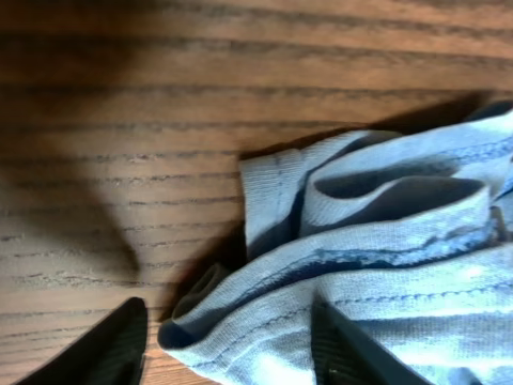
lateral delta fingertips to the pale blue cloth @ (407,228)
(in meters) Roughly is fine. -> 0.04 meters to the right
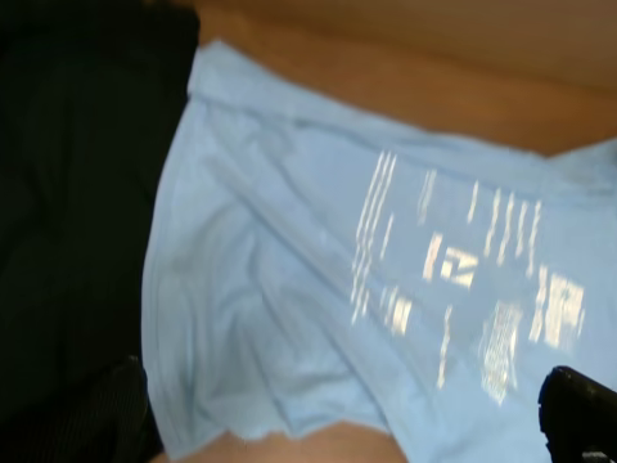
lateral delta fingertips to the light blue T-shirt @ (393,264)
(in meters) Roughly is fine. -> 0.06 meters to the right
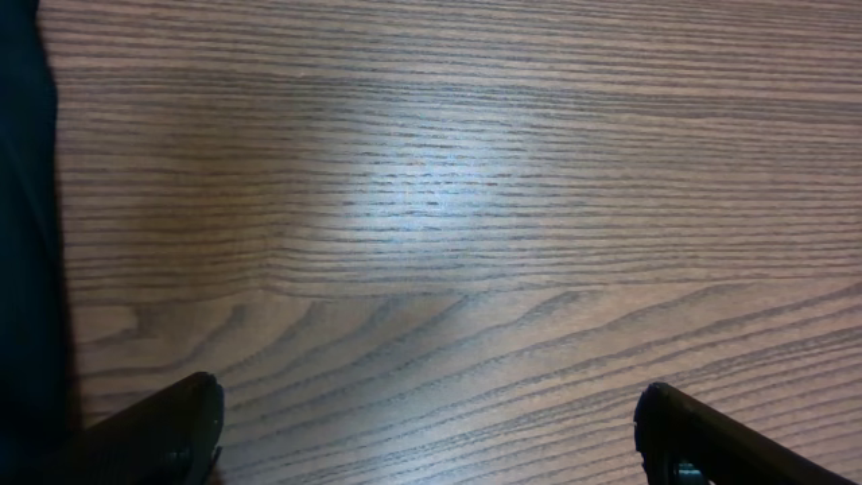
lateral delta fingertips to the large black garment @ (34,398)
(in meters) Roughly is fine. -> 0.14 meters to the left
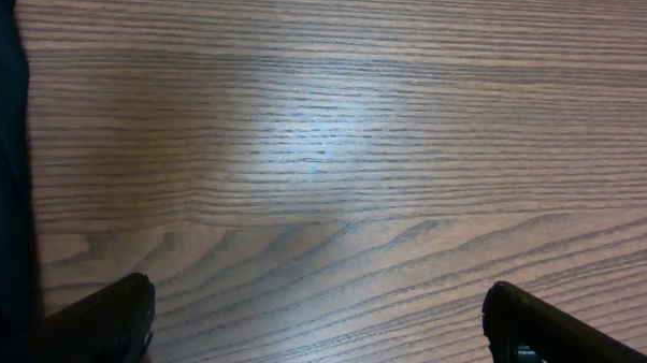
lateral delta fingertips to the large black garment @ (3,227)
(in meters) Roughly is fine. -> 0.14 meters to the left
